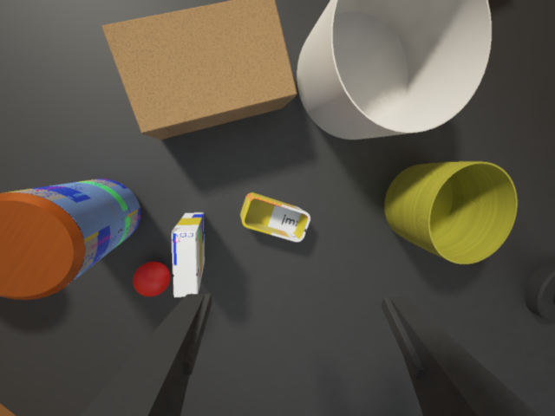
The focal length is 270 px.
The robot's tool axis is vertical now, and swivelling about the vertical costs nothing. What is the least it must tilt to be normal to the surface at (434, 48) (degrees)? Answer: ~89°
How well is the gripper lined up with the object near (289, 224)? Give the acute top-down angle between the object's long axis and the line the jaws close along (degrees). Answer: ~18°
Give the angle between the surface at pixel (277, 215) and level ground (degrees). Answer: ~0°
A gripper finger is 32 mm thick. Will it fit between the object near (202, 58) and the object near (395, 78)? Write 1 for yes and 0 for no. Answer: 0
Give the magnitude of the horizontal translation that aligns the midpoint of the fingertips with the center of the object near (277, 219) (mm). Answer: ~26 mm
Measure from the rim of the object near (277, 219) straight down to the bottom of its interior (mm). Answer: ~28 mm
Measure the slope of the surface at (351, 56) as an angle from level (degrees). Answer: ~0°
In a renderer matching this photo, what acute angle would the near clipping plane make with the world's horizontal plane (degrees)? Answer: ~15°
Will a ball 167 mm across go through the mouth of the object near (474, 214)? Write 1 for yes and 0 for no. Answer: 0
